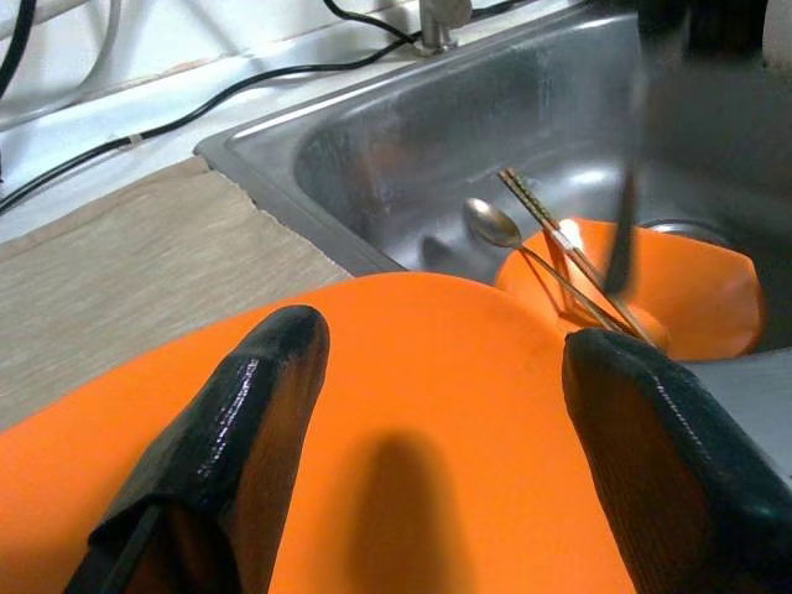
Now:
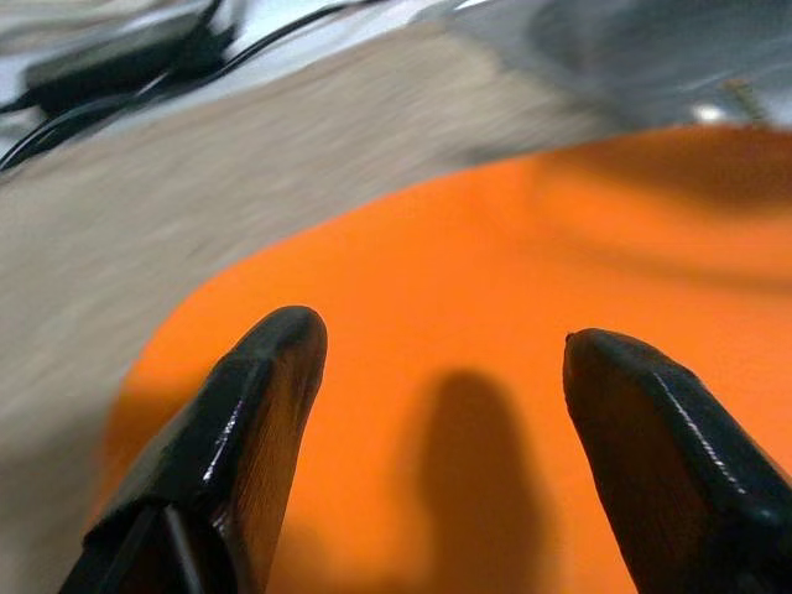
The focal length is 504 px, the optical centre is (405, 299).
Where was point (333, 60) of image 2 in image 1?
[106, 200]
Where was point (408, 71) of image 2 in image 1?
[177, 209]
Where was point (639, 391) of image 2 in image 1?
on the gripper
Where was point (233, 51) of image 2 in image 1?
out of view
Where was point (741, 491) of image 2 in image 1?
on the gripper
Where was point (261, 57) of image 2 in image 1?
[32, 199]
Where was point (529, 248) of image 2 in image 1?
hidden
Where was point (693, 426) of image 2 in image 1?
on the gripper
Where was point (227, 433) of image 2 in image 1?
on the gripper
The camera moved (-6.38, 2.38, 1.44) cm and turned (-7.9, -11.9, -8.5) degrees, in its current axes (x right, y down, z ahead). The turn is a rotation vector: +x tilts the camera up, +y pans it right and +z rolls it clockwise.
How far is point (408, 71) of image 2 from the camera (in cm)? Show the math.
Match in image 1: (177, 209)
Lens distortion: small
With the camera's turn undone = (177, 209) rotated by (7.9, 11.9, 8.5) degrees = (308, 119)
Parallax in x = 308 - 408 = -100 px
Pixels from centre = 308 - 405 = -97 px
Depth = (focal length * move right - pixels from centre * move ahead) / parallax = (504 * (-6.38) - (-97) * 1.44) / (-100) = (-3215.52 - (-139.68)) / (-100) = -3075.84 / (-100) = 30.8 cm
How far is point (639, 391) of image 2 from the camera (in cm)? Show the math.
Match in image 1: it moves with the camera, so can't triangulate
Depth ~ 7.4 cm
